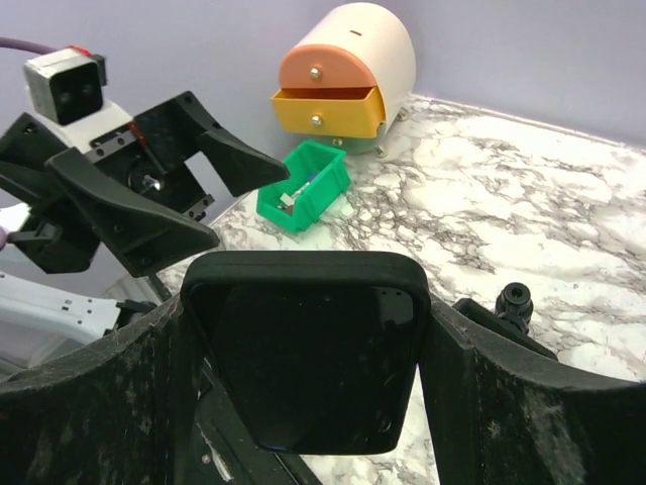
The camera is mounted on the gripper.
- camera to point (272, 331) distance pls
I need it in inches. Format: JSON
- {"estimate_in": 5.0}
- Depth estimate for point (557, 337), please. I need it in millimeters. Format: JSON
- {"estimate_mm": 505}
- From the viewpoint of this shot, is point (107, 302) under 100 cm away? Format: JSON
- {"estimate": true}
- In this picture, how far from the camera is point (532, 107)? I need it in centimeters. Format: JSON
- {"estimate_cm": 75.8}
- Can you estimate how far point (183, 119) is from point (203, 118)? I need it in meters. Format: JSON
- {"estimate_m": 0.017}
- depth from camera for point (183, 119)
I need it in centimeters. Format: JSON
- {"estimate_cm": 33.8}
